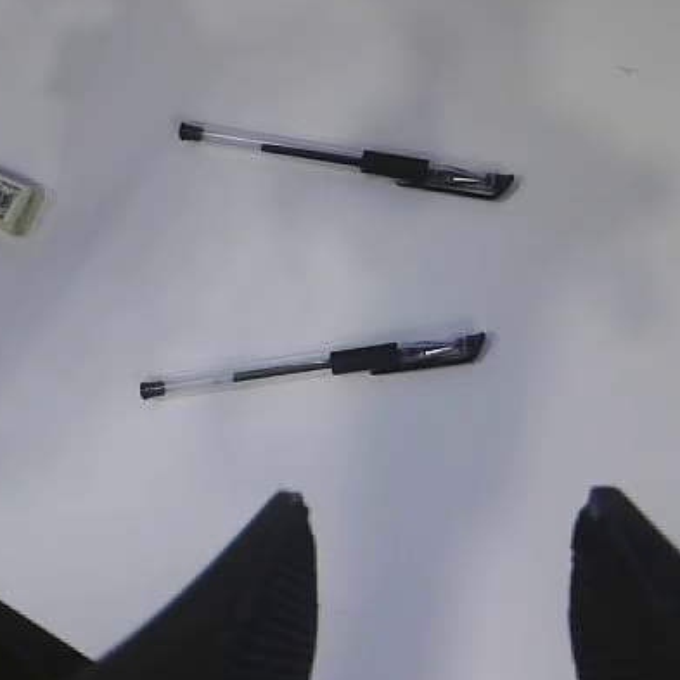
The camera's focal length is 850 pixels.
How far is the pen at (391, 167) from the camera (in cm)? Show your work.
Physical size ≈ 15.2 cm
Edges: (178, 133), (511, 187)
Apparent size = sqrt((511 - 178)^2 + (187 - 133)^2) = 337 px
Depth = focal length * physical size / apparent size = 850 * 15.2 / 337 = 38.3 cm
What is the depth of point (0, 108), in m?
0.393
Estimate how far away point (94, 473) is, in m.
0.374
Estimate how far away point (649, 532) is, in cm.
10.3
